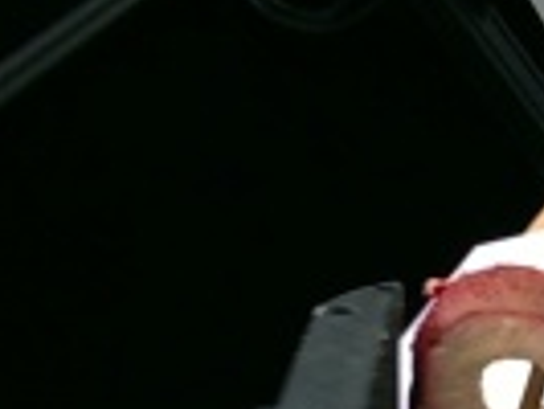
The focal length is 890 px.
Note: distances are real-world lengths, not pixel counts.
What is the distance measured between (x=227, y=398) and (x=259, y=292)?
0.177m

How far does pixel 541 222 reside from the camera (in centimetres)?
62.5

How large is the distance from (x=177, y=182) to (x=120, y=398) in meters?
0.340

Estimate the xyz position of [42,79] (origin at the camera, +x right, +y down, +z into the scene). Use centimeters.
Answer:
(-31.1, -17.0, 136.4)

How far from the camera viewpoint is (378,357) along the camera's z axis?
84 millimetres

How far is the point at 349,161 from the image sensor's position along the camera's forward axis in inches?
61.07

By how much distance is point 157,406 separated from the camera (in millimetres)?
1373

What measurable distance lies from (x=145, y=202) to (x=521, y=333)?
1350mm

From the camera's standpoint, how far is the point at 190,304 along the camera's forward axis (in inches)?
55.70

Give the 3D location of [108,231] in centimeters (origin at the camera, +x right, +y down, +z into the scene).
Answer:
(-23.3, 4.3, 138.8)

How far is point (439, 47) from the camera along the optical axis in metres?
1.552

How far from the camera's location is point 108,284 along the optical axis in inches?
54.20

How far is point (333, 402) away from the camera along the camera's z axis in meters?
0.075

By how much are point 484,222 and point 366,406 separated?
1.599 m

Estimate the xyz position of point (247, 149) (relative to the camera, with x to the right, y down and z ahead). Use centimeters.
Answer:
(-3.3, -8.6, 148.9)

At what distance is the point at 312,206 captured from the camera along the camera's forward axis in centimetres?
151.5
